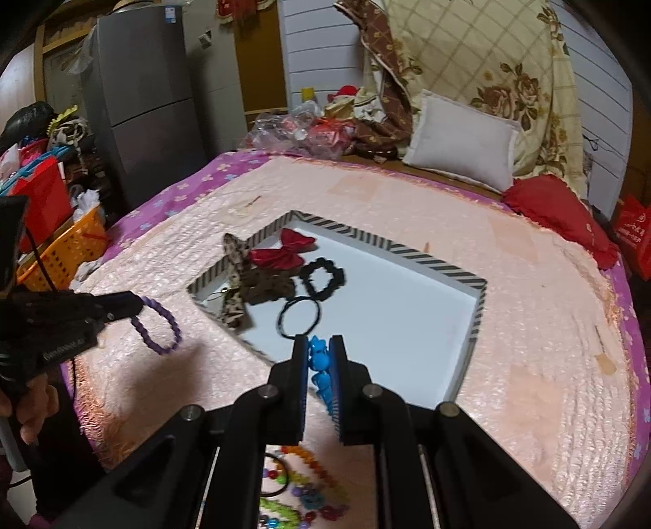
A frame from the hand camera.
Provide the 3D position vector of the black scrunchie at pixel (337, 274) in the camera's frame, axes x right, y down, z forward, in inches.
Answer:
[1.2, -0.2, 12.8]
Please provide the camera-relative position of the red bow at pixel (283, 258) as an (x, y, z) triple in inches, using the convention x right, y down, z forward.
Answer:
[-1.7, -1.1, 13.7]
